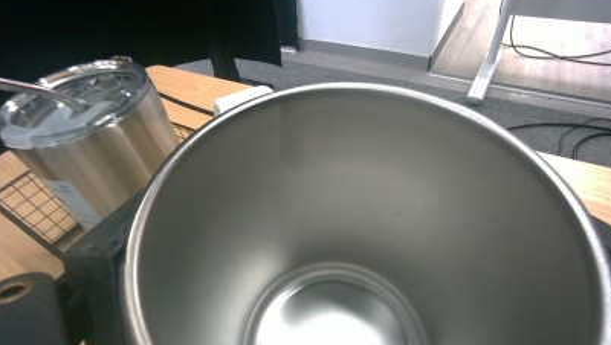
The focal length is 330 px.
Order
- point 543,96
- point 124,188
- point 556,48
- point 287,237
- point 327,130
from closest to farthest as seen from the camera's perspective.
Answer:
point 327,130 → point 287,237 → point 124,188 → point 543,96 → point 556,48

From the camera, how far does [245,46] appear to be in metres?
1.444

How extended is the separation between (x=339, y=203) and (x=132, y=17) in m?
1.312

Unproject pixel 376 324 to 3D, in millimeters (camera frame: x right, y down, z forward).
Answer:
(24, 52, 113)

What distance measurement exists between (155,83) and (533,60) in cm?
191.3

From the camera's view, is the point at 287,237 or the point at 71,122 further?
the point at 71,122

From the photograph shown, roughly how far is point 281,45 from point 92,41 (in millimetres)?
1209

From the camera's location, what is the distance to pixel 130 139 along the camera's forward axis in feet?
0.642

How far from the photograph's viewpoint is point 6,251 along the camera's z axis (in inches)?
13.24

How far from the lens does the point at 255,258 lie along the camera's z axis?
4.31 inches

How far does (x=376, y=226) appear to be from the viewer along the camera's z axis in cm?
11.4

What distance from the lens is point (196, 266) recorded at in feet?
0.283

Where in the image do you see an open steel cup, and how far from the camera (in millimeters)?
(376, 220), 113 millimeters

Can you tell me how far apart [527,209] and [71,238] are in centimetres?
38.9

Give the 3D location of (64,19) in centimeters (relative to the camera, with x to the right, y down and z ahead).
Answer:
(-70.8, -45.2, 98.0)

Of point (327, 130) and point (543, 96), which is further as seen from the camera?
point (543, 96)

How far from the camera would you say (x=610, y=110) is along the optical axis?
55.92 inches

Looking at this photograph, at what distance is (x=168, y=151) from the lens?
22.2 centimetres
